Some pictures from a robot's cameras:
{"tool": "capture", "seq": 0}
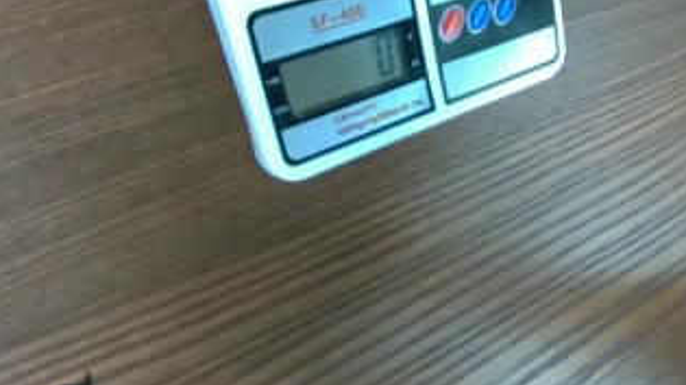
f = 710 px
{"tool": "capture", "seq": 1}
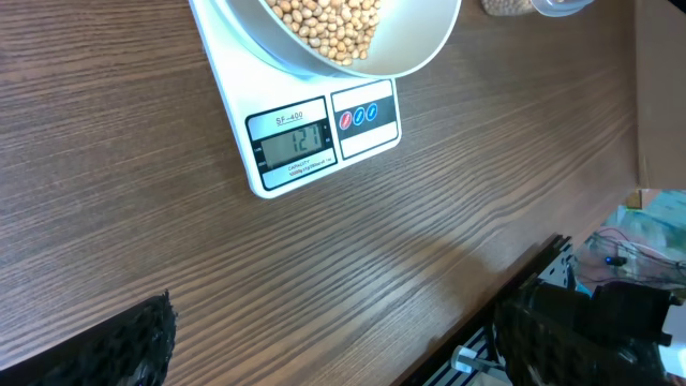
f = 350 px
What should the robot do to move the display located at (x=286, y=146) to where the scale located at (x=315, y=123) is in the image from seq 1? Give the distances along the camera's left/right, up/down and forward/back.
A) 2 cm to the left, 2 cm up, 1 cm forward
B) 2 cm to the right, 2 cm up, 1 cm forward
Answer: B
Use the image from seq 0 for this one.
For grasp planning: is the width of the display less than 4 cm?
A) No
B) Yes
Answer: B
